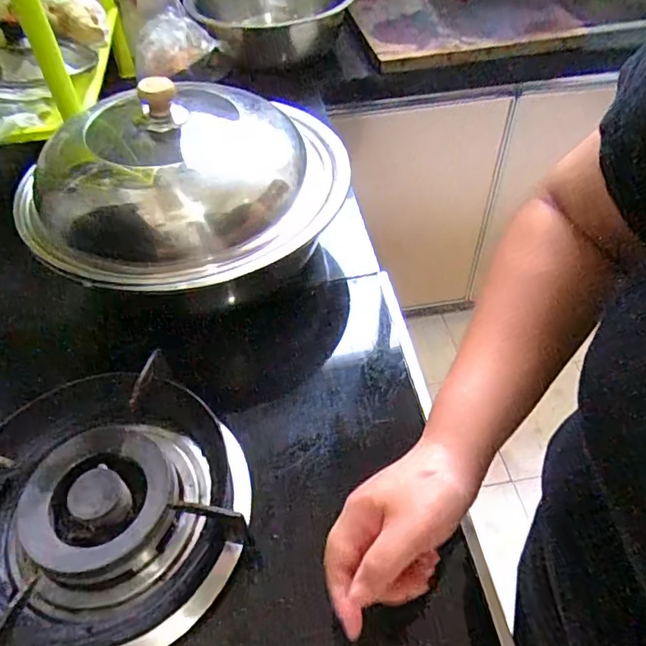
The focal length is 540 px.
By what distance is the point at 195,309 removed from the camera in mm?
572

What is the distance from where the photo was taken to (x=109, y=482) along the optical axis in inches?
16.96

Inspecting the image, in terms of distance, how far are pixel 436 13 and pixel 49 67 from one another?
29.43 inches

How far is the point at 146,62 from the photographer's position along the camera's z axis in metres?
0.901

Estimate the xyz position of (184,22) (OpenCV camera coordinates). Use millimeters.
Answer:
(-216, -468, 832)

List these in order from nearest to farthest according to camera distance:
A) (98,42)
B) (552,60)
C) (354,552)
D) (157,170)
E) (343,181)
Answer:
(354,552) → (157,170) → (343,181) → (98,42) → (552,60)

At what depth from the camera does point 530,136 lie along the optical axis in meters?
1.187

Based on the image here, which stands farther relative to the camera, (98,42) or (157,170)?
(98,42)

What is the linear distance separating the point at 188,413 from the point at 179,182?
213 millimetres

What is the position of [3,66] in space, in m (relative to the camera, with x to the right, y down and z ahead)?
(-0.417, -0.335, 0.694)

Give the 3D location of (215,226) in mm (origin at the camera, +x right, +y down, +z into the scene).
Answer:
(-101, -90, 502)

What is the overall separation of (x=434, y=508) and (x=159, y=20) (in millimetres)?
862

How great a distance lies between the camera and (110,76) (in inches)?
39.48

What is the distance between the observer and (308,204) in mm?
557

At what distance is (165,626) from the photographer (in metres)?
0.389

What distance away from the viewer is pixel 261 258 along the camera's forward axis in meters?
0.491

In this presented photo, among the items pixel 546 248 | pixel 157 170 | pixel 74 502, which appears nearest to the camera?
pixel 546 248

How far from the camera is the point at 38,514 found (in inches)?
16.28

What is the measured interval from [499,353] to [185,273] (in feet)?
0.914

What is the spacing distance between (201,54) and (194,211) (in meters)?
0.510

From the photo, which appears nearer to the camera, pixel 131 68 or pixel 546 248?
pixel 546 248

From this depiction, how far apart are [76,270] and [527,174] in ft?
3.572

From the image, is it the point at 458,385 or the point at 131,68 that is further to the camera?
the point at 131,68
